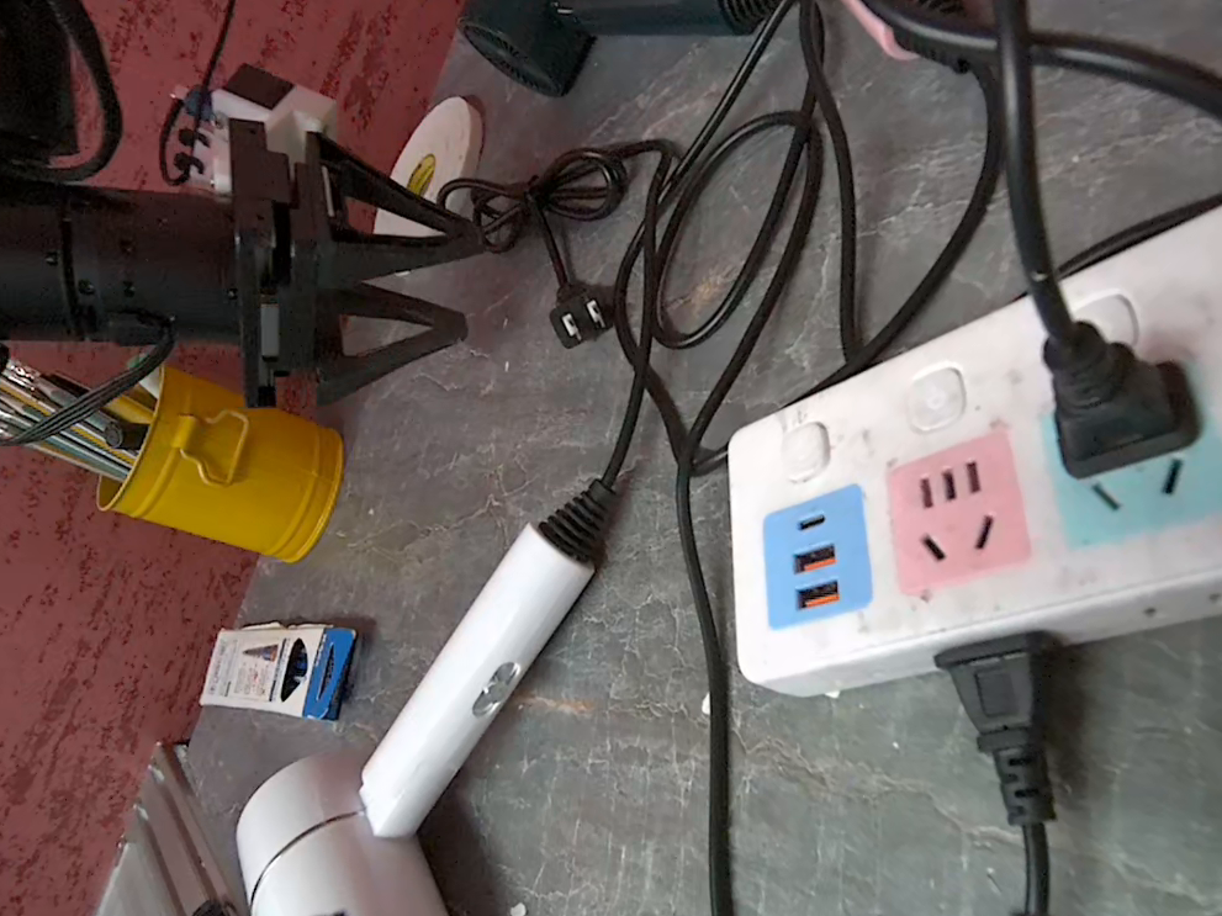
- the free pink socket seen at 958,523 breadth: 3 cm.
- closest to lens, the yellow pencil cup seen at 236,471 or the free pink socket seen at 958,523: The free pink socket.
